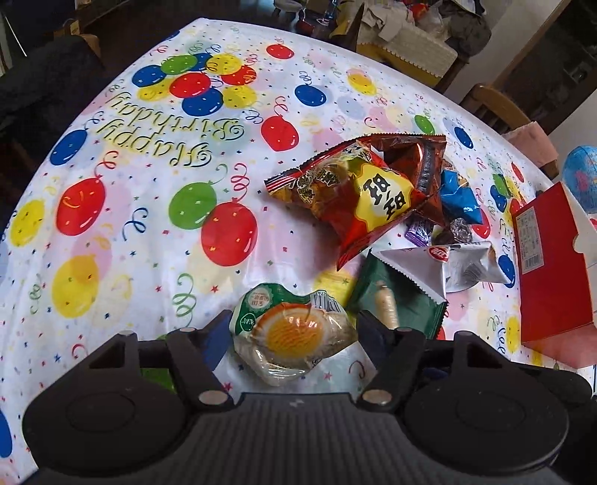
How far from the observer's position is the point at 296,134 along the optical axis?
25.3cm

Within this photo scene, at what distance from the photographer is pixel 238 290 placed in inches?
7.09

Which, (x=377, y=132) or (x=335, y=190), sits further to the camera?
(x=377, y=132)

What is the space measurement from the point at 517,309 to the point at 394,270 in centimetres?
20.6

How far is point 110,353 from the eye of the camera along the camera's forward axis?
7.6 centimetres

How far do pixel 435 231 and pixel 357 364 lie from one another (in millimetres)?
152

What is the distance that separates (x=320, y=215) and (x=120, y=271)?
144 mm

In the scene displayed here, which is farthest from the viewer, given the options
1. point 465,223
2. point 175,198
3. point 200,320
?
point 465,223

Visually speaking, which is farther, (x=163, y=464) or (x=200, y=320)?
(x=200, y=320)

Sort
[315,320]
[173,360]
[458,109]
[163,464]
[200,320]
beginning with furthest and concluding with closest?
[458,109] → [200,320] → [315,320] → [173,360] → [163,464]

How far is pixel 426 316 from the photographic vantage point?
203 mm

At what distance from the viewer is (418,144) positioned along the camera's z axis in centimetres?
21.4

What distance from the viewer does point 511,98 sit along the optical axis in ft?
7.08

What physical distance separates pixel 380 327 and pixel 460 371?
5.4 centimetres

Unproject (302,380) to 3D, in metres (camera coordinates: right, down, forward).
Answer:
(0.004, 0.086, 0.168)

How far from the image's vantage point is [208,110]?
0.24m

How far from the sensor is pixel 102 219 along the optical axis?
0.551 ft

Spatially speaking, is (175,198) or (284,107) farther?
(284,107)

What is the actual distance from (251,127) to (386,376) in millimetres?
236

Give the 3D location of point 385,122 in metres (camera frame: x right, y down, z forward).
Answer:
(0.111, -0.156, 0.308)

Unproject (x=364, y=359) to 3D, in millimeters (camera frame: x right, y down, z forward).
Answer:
(50, 79, 186)

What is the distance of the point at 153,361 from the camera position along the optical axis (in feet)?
0.28

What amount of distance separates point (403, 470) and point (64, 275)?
21.2 centimetres
